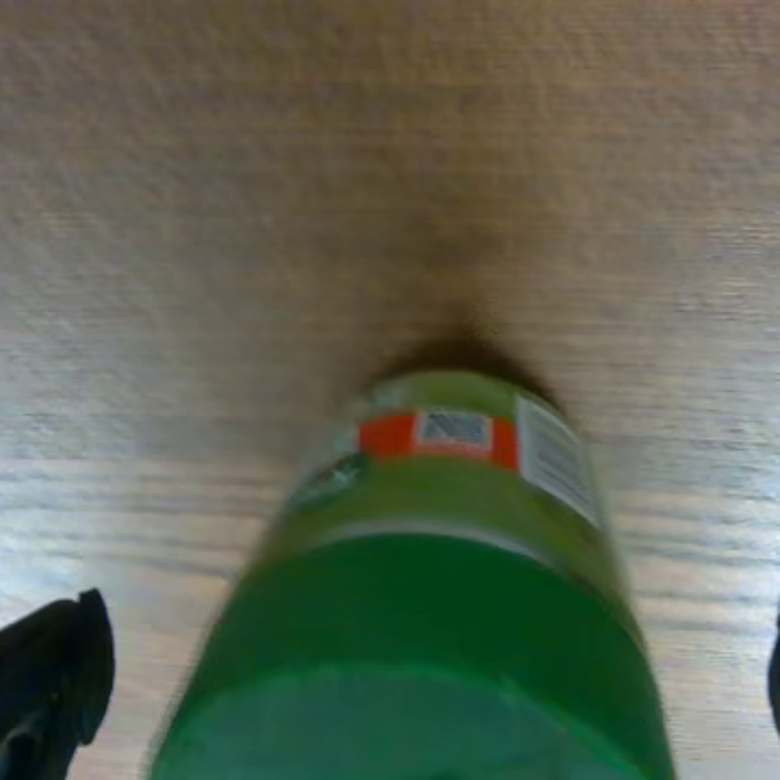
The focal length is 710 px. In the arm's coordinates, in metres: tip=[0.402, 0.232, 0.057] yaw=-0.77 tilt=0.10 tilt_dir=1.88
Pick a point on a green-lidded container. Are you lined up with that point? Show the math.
Green-lidded container: at (425, 651)
Where the gripper would land: (421, 646)
Error right in the picture ≈ 0.002 m
Error up in the picture ≈ 0.016 m
Picture right, in the arm's axes = (cos(yaw), sin(yaw)) = (cos(-0.77), sin(-0.77)) = (0.718, -0.696)
Picture up, in the arm's axes = (-sin(yaw), cos(yaw)) = (0.696, 0.718)
Move = error right × picture right + error up × picture up = 0.002 × (0.718, -0.696) + 0.016 × (0.696, 0.718) = (0.013, 0.010) m
Target = tip + move = (0.402, 0.232) + (0.013, 0.010) = (0.415, 0.242) m
Distance to move = √(0.013² + 0.010²) = 0.016 m
Lined up (within 0.02 m)? 0.016 < 0.02, so yes
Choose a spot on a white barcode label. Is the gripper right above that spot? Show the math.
White barcode label: at (456, 430)
Where the gripper would land: (421, 646)
Error right in the picture ≈ 0.002 m
Error up in the picture ≈ 0.019 m
Picture right, in the arm's axes = (cos(yaw), sin(yaw)) = (cos(-0.77), sin(-0.77)) = (0.718, -0.696)
Picture up, in the arm's axes = (-sin(yaw), cos(yaw)) = (0.696, 0.718)
Move = error right × picture right + error up × picture up = 0.002 × (0.718, -0.696) + 0.019 × (0.696, 0.718) = (0.015, 0.012) m
Target = tip + move = (0.402, 0.232) + (0.015, 0.012) = (0.417, 0.244) m
Distance to move = √(0.015² + 0.012²) = 0.019 m
Lined up (within 0.02 m)? 0.019 < 0.02, so yes
